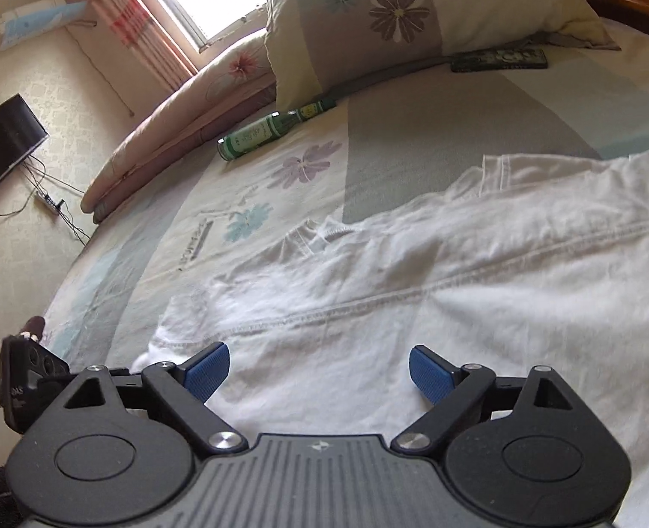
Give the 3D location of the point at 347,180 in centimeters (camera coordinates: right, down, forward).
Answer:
(2.5, -8.9, 33.3)

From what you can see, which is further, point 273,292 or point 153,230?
point 153,230

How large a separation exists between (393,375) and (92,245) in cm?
120.7

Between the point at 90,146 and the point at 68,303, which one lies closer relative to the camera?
the point at 68,303

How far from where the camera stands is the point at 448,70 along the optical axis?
423 millimetres

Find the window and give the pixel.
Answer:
(228,9)

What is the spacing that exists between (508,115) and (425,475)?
35.1cm

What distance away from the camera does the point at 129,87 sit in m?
2.021

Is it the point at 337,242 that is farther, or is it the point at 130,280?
the point at 130,280

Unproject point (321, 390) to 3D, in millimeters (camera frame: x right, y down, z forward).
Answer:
(-2, 72, 171)

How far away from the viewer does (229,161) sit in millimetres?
603

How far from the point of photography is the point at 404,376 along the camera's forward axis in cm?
15.6

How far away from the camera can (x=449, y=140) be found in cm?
29.2

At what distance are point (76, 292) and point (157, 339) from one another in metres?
0.626

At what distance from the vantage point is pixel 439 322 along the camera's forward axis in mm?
164

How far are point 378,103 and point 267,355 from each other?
0.407 m

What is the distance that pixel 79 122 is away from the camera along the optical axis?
1.635 metres

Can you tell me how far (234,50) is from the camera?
69.3 cm

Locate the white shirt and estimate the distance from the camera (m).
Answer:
(417, 288), 0.186 m
